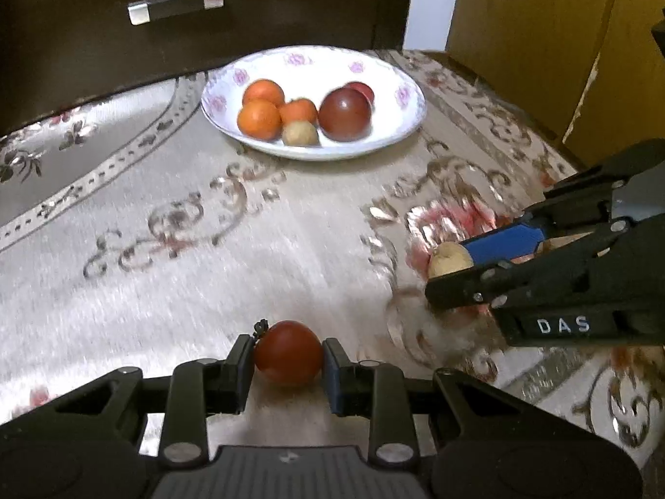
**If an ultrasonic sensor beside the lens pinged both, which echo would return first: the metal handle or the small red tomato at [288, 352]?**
the small red tomato

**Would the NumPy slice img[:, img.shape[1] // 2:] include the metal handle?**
no

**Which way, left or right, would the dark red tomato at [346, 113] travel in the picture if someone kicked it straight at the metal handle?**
left

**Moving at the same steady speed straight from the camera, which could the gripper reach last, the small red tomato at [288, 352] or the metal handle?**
the metal handle

